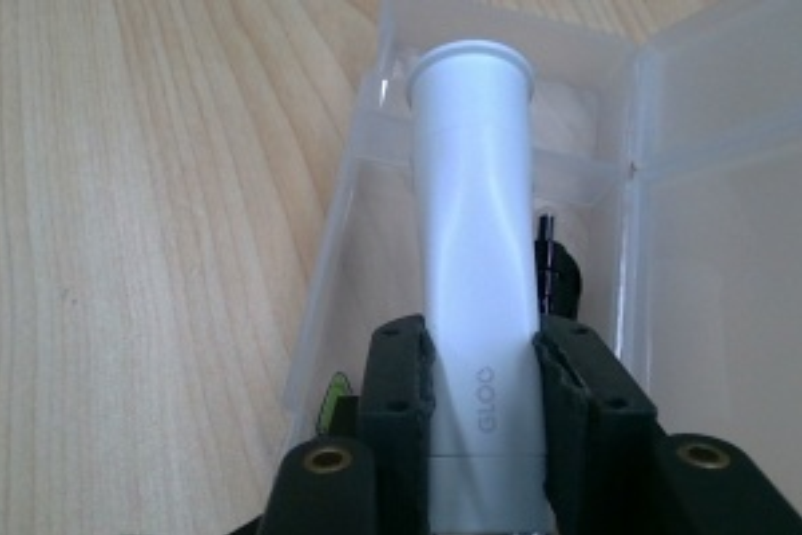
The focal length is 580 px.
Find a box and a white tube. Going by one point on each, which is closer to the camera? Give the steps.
Box: pixel (779, 314), depth ≈ 16.3 cm
White tube: pixel (471, 78), depth ≈ 9.4 cm
Depths: 9.4 < 16.3
Answer: white tube
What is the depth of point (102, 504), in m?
0.128
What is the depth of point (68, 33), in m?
0.161
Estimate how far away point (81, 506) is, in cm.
12.7
